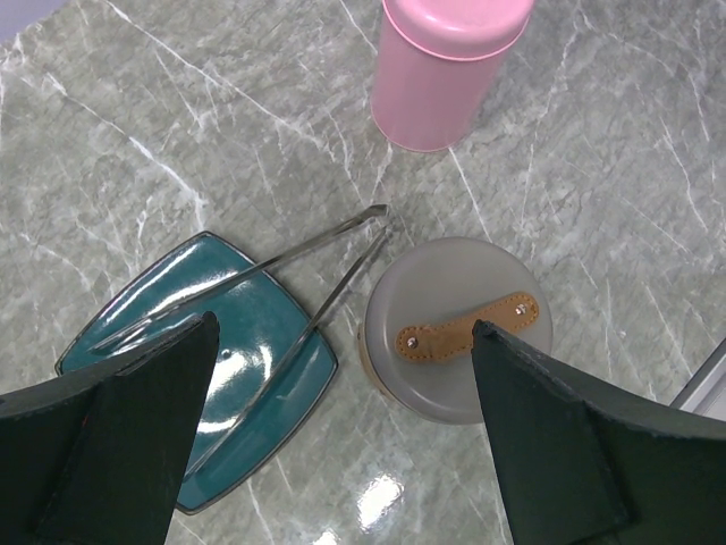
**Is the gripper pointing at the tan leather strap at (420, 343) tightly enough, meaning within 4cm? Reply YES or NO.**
NO

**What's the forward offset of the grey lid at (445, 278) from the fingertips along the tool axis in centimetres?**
7.6cm

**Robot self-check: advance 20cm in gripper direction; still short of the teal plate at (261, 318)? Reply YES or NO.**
NO

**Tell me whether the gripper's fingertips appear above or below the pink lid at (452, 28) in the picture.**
Below

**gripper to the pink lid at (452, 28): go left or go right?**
Right

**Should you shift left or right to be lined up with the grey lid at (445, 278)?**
Right

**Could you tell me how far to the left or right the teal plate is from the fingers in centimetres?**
8.2cm to the left

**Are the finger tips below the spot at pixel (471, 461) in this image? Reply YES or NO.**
NO

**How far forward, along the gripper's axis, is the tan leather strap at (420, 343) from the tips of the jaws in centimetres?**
4.1cm

